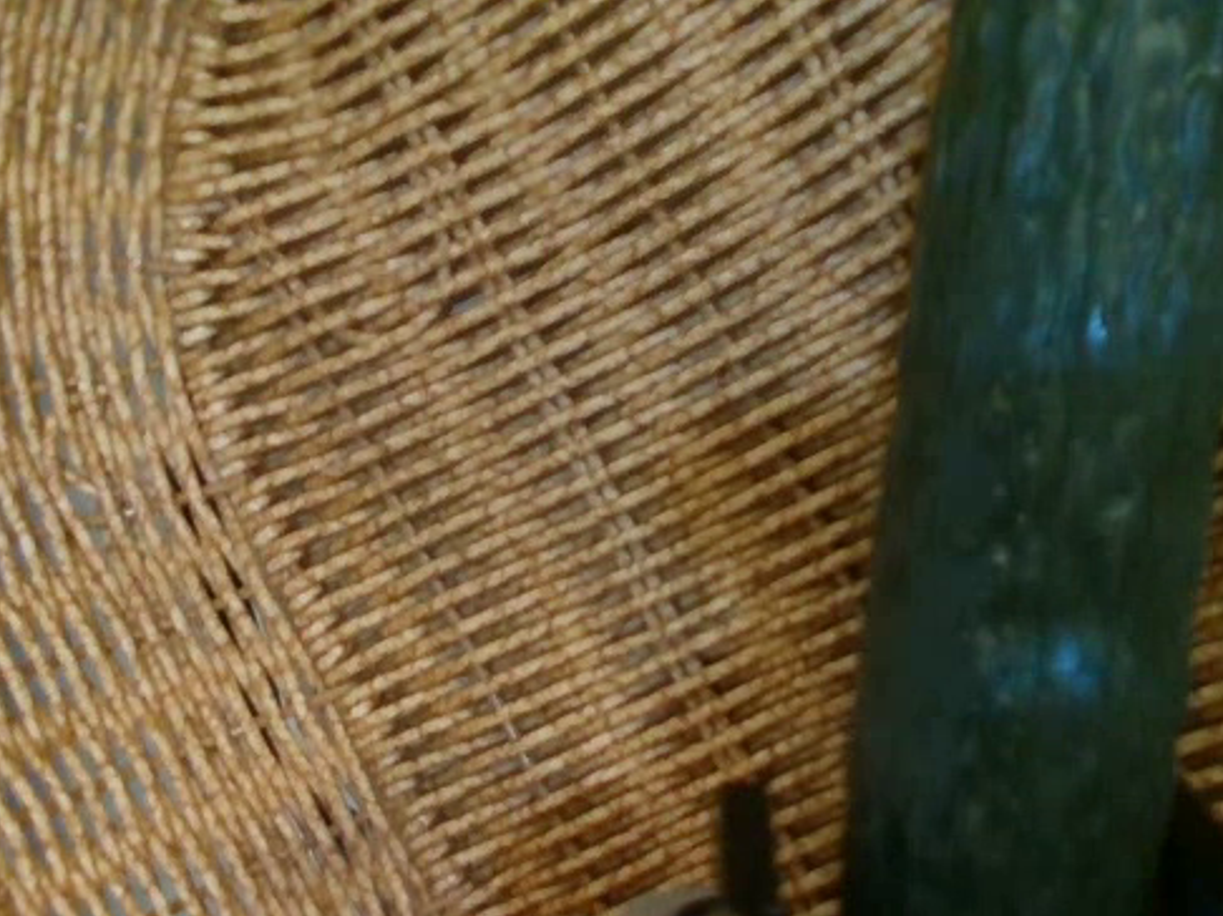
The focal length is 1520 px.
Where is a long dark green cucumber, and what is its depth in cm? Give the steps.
Position in the image: (1073, 497)
Opposite edges: (879, 511), (1206, 556)
Apparent size = sqrt((1206 - 879)^2 + (556 - 511)^2) = 330 px
Actual size ≈ 3.9 cm
Distance = focal length * actual size / apparent size = 1520 * 3.9 / 330 = 18.0 cm
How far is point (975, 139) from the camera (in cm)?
17.7
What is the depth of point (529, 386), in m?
0.240
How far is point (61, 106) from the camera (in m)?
0.243
